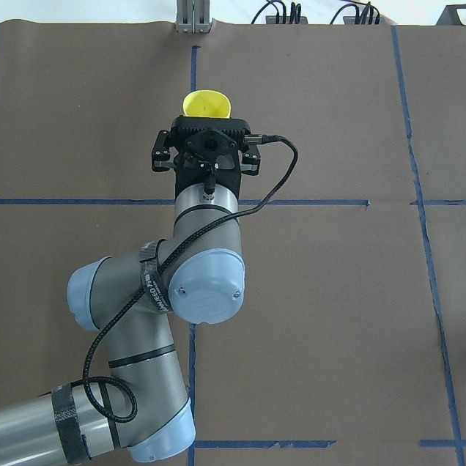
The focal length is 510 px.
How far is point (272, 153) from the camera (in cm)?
93.3
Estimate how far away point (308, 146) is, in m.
0.940
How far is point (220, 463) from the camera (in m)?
0.742
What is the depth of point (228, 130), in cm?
55.2
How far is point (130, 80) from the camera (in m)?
0.985
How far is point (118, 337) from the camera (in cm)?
53.8
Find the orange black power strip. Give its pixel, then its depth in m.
(272, 13), 1.149 m
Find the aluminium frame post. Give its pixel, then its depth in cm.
(192, 16), 99.1 cm
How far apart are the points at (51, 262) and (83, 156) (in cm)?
21.0
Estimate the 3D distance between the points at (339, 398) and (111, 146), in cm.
58.5
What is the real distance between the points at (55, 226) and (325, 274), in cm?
46.8
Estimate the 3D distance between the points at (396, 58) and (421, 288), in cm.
48.1
